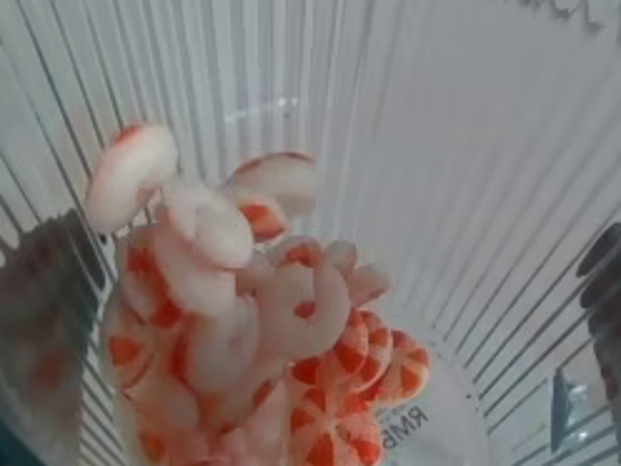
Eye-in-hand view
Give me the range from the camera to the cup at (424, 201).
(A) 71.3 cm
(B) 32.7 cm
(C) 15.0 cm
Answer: C
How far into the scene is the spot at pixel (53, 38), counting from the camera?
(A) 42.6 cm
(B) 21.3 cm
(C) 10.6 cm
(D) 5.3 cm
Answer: C
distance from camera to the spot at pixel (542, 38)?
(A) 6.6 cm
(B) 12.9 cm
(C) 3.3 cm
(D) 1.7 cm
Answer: B
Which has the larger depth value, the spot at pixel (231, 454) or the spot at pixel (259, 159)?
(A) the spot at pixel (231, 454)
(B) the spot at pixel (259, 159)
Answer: B
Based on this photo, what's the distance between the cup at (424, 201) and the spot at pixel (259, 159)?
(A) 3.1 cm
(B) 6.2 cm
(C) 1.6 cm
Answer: A
